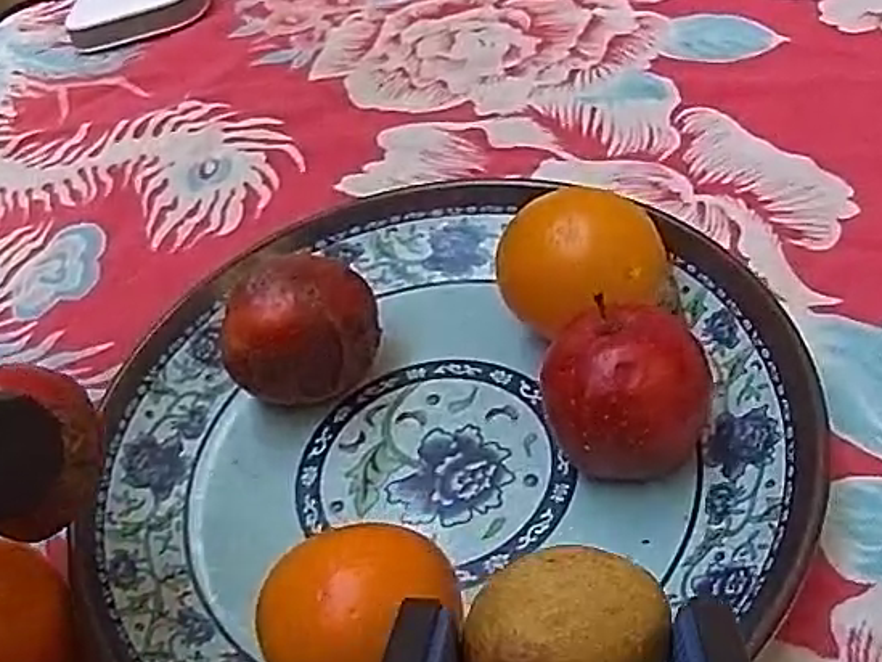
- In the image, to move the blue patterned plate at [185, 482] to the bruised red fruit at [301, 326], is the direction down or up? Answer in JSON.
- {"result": "up"}
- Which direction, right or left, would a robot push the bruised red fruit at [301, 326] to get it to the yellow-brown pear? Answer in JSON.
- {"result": "right"}
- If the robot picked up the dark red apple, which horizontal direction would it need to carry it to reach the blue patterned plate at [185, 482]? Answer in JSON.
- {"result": "left"}
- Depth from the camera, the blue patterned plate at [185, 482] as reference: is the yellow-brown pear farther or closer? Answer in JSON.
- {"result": "closer"}
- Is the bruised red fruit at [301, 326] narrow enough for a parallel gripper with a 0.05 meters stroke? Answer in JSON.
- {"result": true}
